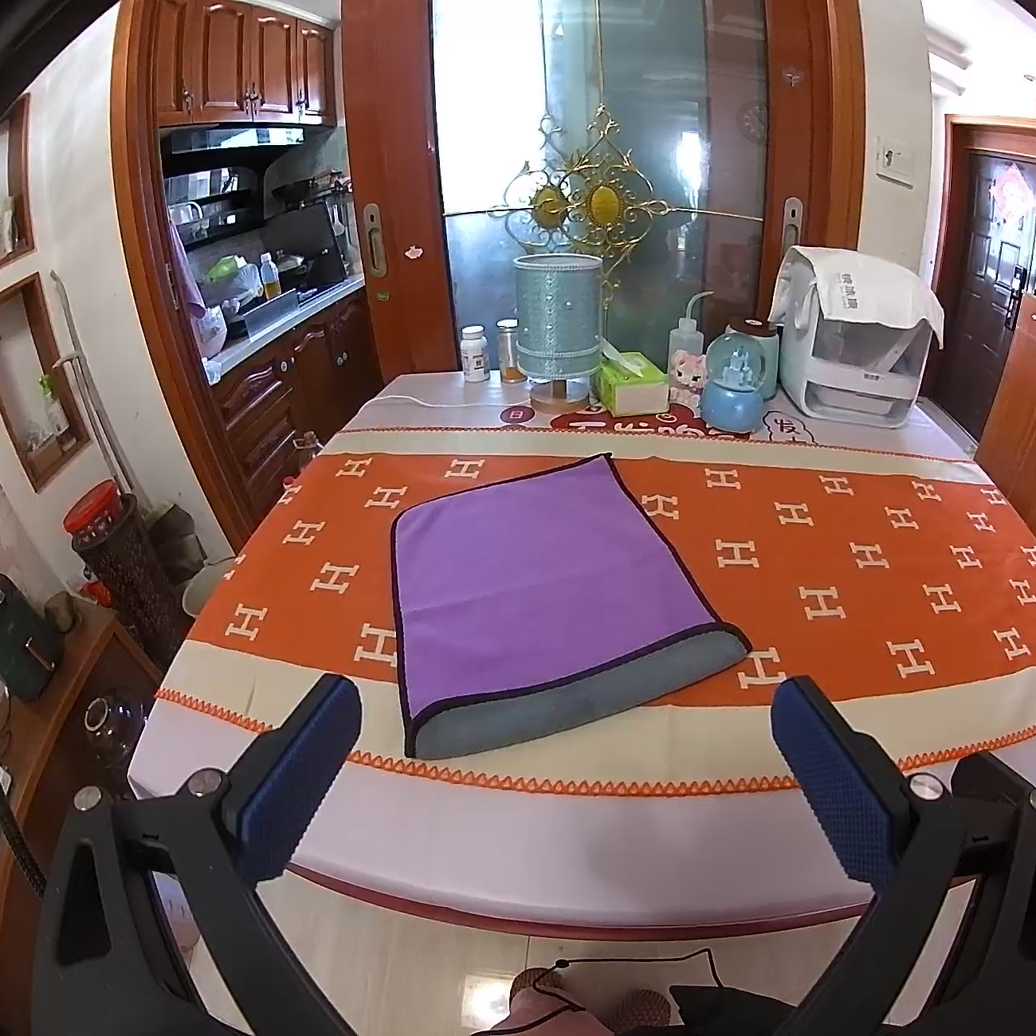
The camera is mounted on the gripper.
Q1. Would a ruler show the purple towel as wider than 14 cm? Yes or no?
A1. Yes.

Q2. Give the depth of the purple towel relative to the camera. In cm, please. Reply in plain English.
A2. Approximately 49.4 cm.

